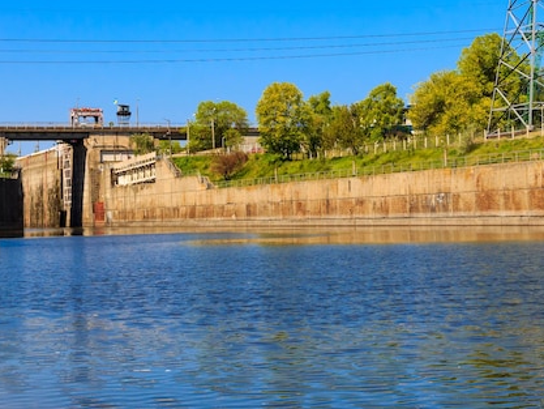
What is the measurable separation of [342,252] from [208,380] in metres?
39.5

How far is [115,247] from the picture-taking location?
72.6 metres

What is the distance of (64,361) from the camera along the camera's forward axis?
1776 cm

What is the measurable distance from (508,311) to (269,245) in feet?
145

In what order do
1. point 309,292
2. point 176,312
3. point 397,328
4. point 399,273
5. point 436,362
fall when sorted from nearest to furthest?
point 436,362
point 397,328
point 176,312
point 309,292
point 399,273

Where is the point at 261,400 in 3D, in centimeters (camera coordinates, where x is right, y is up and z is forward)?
(-15, -282, 1366)

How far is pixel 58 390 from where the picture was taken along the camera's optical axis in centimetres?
1476

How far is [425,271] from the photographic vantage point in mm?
38644

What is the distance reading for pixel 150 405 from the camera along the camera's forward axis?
1343cm

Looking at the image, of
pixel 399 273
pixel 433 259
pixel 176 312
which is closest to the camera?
pixel 176 312

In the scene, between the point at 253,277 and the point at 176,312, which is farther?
the point at 253,277

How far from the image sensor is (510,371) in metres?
15.8

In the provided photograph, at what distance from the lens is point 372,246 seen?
6085cm

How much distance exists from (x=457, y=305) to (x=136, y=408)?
1457 centimetres

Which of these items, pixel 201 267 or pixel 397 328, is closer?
pixel 397 328

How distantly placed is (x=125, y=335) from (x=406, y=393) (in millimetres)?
9297

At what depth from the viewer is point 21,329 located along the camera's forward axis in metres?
22.8

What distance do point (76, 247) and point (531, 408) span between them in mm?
63720

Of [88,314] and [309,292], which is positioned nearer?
[88,314]

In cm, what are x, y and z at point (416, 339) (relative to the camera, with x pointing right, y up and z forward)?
(301, -279, 1982)

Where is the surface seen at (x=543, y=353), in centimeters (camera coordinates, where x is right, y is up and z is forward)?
(500, -274, 1765)

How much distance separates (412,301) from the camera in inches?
1086

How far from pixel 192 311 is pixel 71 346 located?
6869 millimetres
